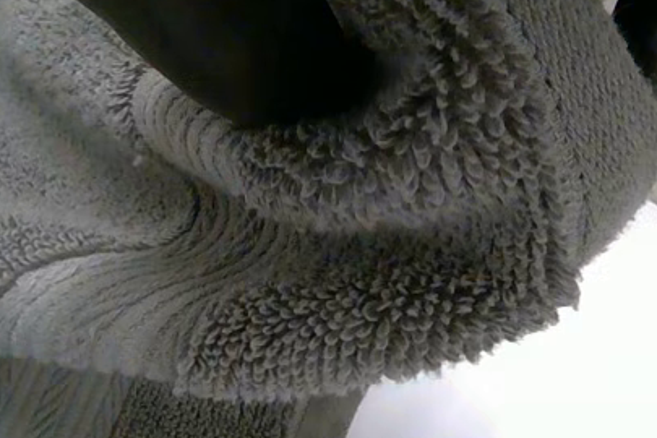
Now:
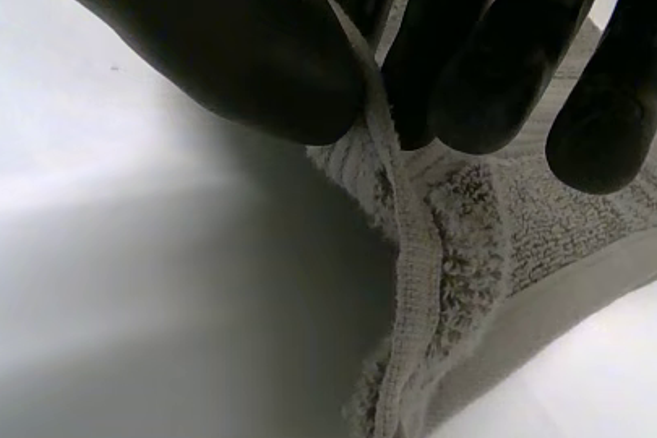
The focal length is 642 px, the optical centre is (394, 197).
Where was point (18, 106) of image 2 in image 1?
out of view
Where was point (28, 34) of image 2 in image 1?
out of view
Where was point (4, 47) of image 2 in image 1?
out of view
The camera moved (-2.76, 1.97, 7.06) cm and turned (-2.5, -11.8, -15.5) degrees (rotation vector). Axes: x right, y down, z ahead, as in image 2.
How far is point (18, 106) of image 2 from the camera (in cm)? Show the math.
Same point in image 1: out of view, so can't triangulate
Depth ≈ 24.4 cm
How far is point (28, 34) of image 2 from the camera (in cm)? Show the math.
Same point in image 1: out of view, so can't triangulate
Depth ≈ 26.6 cm
